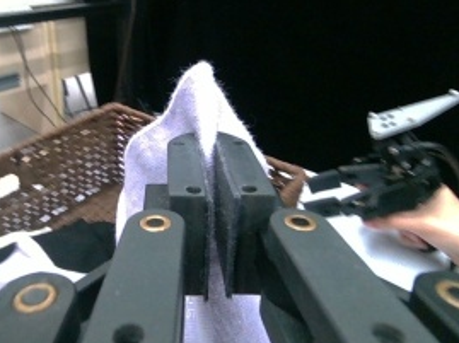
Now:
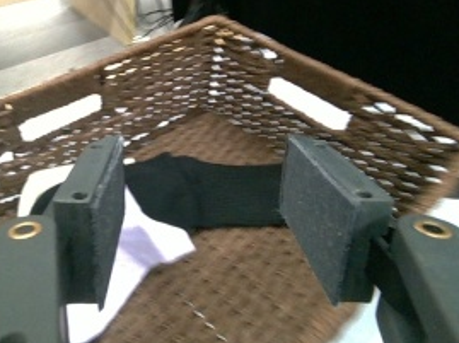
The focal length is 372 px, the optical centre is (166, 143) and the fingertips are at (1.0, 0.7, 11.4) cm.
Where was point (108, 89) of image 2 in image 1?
[24, 169]
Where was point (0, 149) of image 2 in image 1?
out of view
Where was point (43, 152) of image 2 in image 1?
out of view
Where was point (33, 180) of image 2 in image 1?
out of view
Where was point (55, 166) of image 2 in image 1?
out of view
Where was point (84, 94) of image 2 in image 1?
[2, 175]
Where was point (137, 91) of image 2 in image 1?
[51, 169]
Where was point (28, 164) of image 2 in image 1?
out of view
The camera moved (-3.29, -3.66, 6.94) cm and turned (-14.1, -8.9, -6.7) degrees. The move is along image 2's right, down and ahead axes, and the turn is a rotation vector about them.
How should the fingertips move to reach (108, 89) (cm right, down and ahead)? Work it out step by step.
Match in image 1: (24, 169)
Lens distortion: small
Without the rotation = (24, 169) rotated by (14.1, 8.9, 6.7) degrees = (89, 65)
Parallax in y = 65 - 89 = -24 px
Pixels from centre = 65 - 143 = -78 px
Depth = (focal length * move down - pixels from centre * move ahead) / parallax = (372 * (-3.66) - (-78) * 6.94) / (-24) = (-1361.52 - (-541.32)) / (-24) = -820.2 / (-24) = 34.2 cm
Right of the camera = (x - centre x) * depth / focal length = (108 - 166) * 34.2 / 372 = -5.3 cm
Down from the camera = (y - centre y) * depth / focal length = (89 - 143) * 34.2 / 372 = -5.0 cm
From the fingertips = (right, down, depth) - fingertips = (-5.3, -5.0, 34.2) - (1.0, 0.7, 11.4) = (-6.3, -5.7, 22.8) cm
If I closed now, would that point be between the fingertips? no
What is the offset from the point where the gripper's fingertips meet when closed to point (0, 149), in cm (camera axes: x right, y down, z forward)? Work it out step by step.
Match in image 1: out of view, so can't triangulate
Estimated depth ≈ 30.6 cm
Right of the camera = (x - centre x) * depth / focal length = (0 - 166) * 30.6 / 372 = -13.7 cm
Down from the camera = (y - centre y) * depth / focal length = (149 - 143) * 30.6 / 372 = 0.5 cm
From the fingertips = (right, down, depth) - fingertips = (-13.7, 0.5, 30.6) - (1.0, 0.7, 11.4) = (-14.7, -0.2, 19.2) cm
If I closed now, would that point be between the fingertips? no
